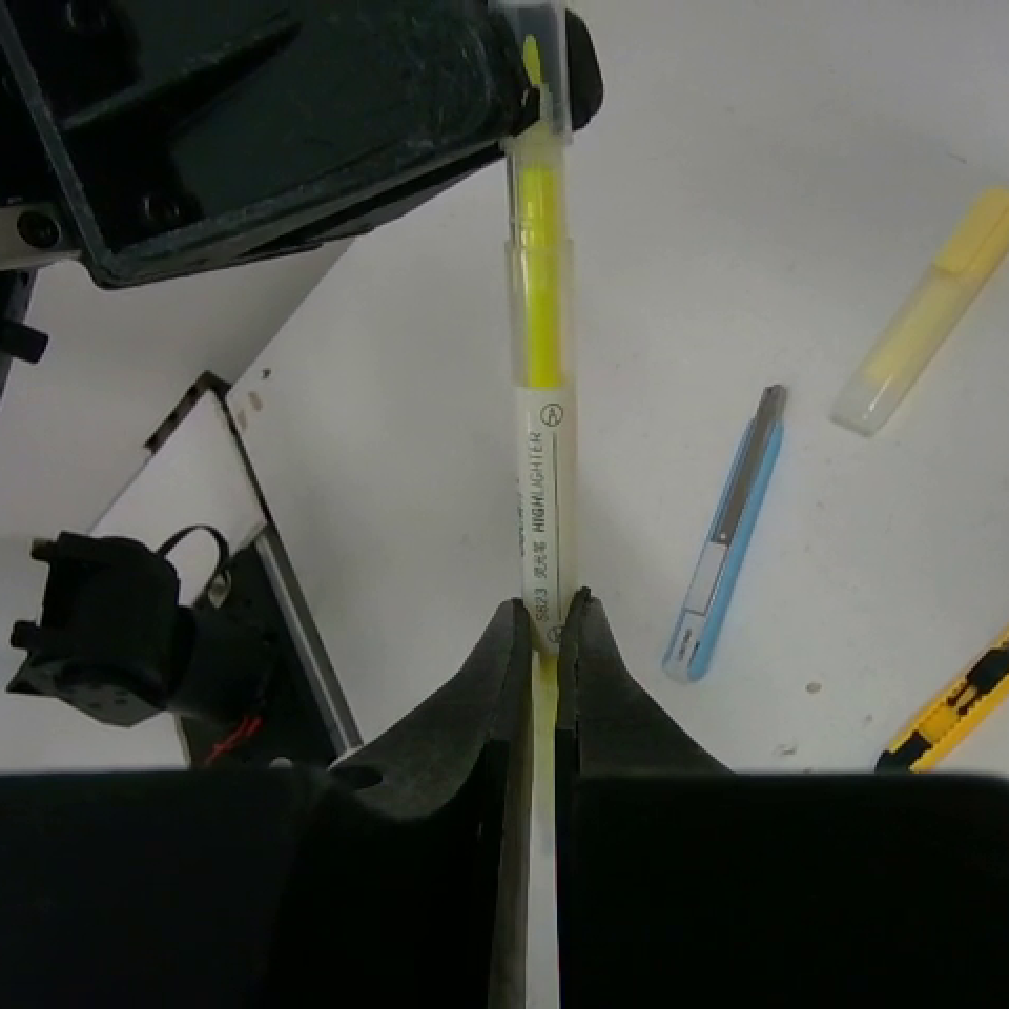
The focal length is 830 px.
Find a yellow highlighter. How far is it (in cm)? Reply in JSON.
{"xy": [972, 253], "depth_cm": 34.3}
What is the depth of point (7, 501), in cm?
71.6
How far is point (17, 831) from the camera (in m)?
0.03
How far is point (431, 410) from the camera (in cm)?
53.6
